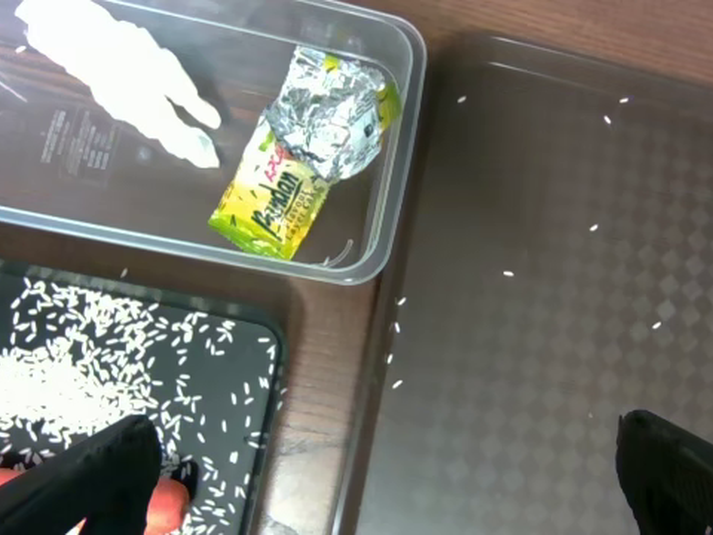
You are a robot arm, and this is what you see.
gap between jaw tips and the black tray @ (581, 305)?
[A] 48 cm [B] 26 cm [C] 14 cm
[B]

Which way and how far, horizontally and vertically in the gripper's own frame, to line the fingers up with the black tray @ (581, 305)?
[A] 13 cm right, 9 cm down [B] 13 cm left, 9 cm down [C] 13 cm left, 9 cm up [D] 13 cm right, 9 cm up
[A]

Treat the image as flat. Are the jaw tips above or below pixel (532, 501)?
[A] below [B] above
[B]

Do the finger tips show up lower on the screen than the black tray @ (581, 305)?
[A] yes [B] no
[A]

